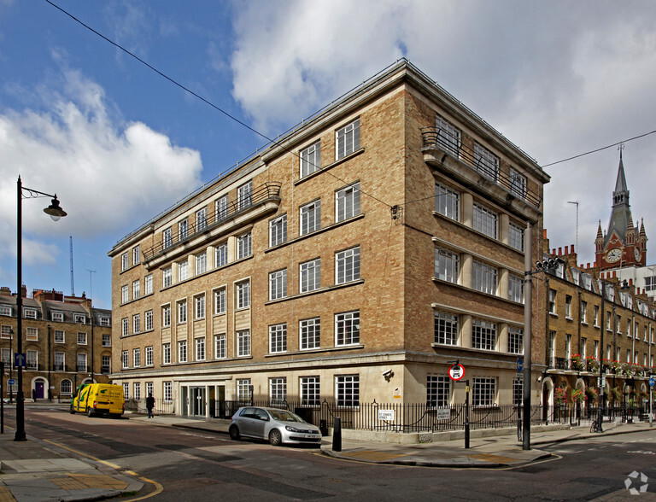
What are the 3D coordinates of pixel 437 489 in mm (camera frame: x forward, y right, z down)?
(10648, 2198, 4782)

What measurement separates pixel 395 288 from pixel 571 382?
829 inches

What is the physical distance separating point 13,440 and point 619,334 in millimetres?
46036

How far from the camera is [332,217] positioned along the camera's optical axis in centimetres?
2630

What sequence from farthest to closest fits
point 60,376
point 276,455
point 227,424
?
point 60,376 > point 227,424 > point 276,455

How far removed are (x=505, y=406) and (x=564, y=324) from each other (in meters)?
11.7

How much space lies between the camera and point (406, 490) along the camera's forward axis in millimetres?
10539

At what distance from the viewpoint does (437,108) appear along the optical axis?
25.4 meters

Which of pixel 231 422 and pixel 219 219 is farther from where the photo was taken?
pixel 219 219

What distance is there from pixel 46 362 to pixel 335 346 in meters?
56.9

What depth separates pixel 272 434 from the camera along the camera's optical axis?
19.1m

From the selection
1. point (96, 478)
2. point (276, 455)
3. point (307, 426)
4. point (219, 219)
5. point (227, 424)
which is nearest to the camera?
point (96, 478)

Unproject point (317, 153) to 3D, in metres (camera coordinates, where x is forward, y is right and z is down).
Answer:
(28.08, -0.56, -5.17)

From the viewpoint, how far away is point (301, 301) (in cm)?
2744

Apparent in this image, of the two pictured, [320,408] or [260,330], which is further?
[260,330]

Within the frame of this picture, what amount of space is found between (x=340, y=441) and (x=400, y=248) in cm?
855

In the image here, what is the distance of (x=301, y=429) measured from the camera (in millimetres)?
18828

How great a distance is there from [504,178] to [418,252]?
10.4m

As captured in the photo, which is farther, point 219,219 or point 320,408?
point 219,219

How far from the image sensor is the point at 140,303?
4650 cm

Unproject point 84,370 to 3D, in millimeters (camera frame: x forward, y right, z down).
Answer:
(71938, -32882, 16239)

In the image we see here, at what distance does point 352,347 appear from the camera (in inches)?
947

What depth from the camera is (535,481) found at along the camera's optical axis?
38.9ft
